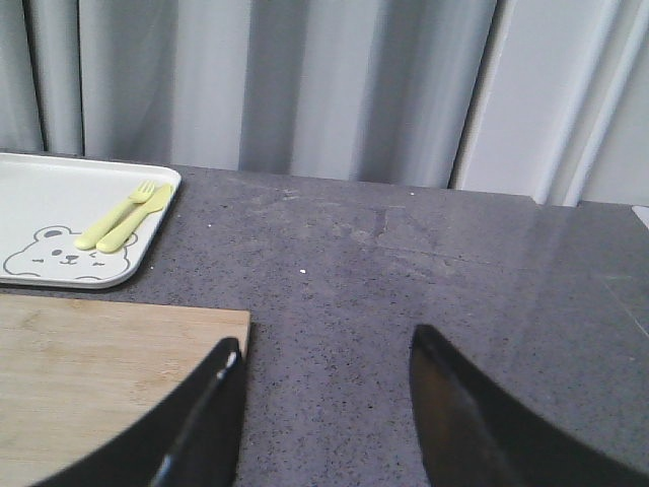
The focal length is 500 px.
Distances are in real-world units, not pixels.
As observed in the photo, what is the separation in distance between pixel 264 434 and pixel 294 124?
0.477 metres

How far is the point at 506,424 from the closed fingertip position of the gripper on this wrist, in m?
0.049

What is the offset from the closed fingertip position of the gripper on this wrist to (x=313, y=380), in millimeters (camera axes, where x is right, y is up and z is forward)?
(-9, -88, 285)

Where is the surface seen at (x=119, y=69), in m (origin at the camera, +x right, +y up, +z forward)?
(-0.275, 0.221, 0.684)

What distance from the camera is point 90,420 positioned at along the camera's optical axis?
1.088 ft

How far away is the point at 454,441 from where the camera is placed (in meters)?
0.077

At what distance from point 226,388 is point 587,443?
386mm

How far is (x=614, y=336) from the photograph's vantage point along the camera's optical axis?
0.494 m

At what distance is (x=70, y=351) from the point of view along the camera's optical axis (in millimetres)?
380

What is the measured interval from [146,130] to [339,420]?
0.547 meters

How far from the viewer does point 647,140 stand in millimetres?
719

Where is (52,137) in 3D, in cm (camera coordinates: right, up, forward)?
(-38.6, 13.5, 72.2)

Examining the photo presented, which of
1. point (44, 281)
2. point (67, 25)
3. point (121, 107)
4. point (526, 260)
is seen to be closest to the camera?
point (44, 281)

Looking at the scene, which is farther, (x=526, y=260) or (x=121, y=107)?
(x=121, y=107)

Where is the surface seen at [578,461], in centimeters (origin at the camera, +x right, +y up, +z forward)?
(3.2, -2.9, 6.3)

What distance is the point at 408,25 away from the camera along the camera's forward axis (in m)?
0.660

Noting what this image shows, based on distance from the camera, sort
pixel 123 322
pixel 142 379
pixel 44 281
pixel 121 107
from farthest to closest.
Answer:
1. pixel 121 107
2. pixel 44 281
3. pixel 123 322
4. pixel 142 379

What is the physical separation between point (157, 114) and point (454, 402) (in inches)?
28.78

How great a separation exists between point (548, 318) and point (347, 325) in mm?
210

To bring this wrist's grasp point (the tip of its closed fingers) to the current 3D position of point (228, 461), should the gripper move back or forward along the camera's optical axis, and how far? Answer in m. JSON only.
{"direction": "back", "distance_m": 0.029}

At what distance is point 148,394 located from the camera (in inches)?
13.94

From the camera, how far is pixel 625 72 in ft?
2.114

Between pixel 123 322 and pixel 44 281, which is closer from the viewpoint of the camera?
pixel 123 322

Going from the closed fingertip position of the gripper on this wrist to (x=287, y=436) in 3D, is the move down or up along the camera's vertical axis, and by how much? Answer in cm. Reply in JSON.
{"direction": "down", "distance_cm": 11.3}

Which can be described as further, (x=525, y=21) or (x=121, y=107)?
(x=121, y=107)

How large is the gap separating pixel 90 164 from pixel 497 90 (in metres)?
0.555

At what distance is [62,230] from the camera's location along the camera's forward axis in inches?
21.32
